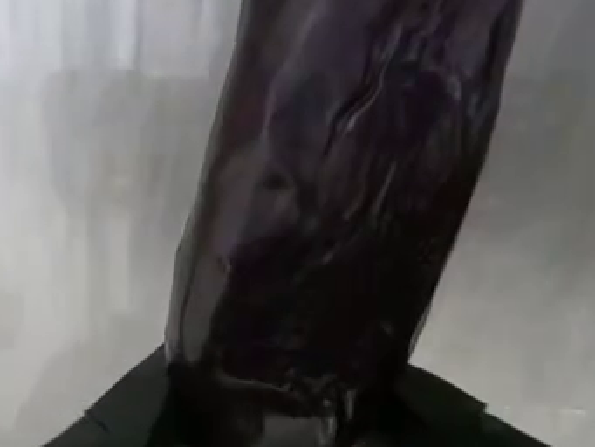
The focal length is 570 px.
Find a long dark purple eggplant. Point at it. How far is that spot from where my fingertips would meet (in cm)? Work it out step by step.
Where the fingertips would meet: pixel (266, 377), depth ≈ 11.0 cm
Long dark purple eggplant: pixel (358, 107), depth ≈ 6.5 cm
Forward = object depth - fingertip depth = 6.5 - 11.0 = -4.5 cm
Right of the fingertips ≈ 0.6 cm
Down from the fingertips ≈ -3.9 cm
Distance = √(forward² + right² + down²) = √((-4.5)² + 0.6² + (-3.9)²) = 6.0 cm
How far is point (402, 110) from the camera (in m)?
0.065
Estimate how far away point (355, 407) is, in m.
0.081
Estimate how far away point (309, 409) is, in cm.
8.0
